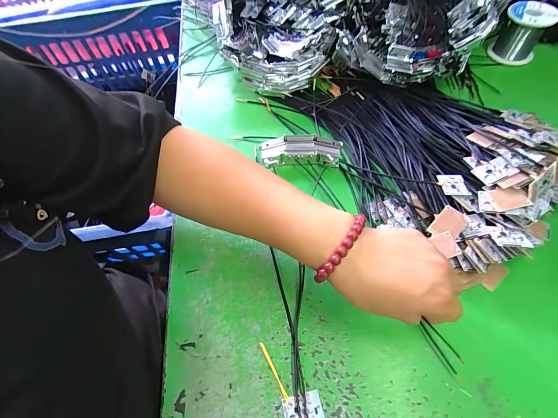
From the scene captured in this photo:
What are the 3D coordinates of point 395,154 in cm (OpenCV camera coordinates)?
(14.4, -6.7, 36.6)

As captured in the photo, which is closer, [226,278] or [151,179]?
[151,179]

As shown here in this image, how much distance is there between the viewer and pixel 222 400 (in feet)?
0.847

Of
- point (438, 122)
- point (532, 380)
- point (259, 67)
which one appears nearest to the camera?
point (532, 380)

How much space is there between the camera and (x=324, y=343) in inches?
10.82

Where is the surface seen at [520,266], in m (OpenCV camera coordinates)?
(0.238, 0.057, 0.294)

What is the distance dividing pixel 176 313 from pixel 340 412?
174 millimetres

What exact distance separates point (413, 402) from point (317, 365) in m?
0.082

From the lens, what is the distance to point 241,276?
0.315 meters

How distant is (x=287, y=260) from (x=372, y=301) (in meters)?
0.113

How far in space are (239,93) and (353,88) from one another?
17.3 centimetres

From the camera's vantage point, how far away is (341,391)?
254mm

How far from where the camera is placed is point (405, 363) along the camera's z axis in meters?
0.263

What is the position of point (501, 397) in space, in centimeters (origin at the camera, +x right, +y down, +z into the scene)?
(18.5, 15.6, 24.7)

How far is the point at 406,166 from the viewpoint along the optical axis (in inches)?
13.98

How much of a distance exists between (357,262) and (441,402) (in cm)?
14.5

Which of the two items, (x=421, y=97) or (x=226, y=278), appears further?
(x=421, y=97)

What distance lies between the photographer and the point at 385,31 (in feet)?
1.278

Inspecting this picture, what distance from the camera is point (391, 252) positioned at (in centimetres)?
22.5

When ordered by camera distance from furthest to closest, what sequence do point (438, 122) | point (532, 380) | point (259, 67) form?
point (259, 67) → point (438, 122) → point (532, 380)

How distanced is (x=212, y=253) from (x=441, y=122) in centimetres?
32.0

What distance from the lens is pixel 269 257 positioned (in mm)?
321

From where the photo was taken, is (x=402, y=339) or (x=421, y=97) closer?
(x=402, y=339)
